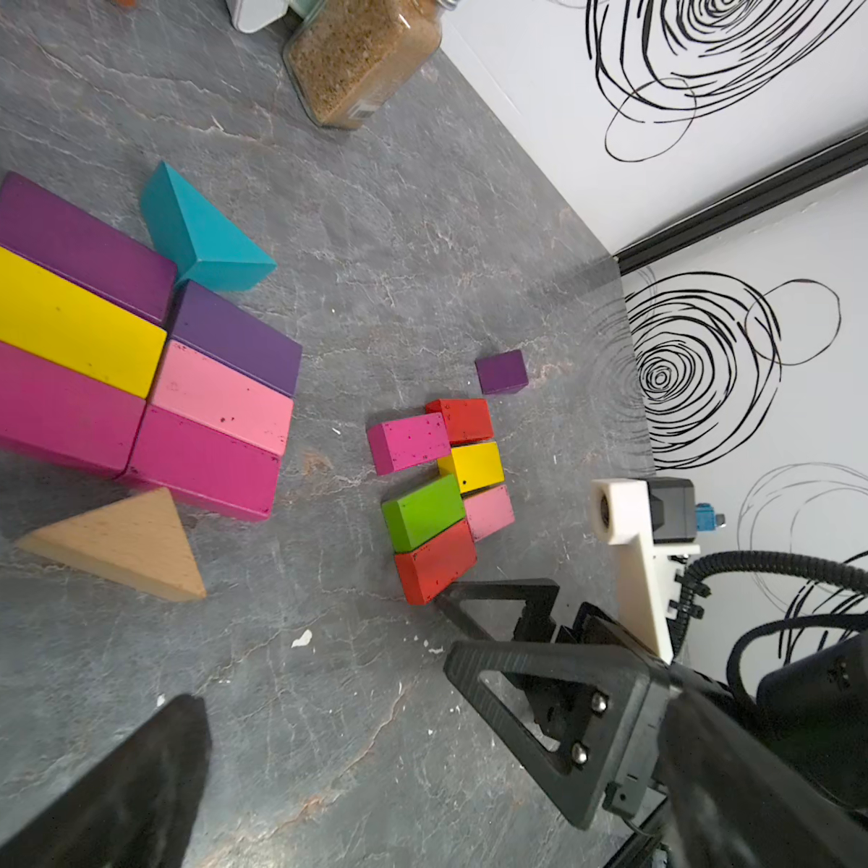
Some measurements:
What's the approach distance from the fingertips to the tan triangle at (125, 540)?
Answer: 67 mm
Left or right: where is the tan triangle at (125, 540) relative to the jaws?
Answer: left
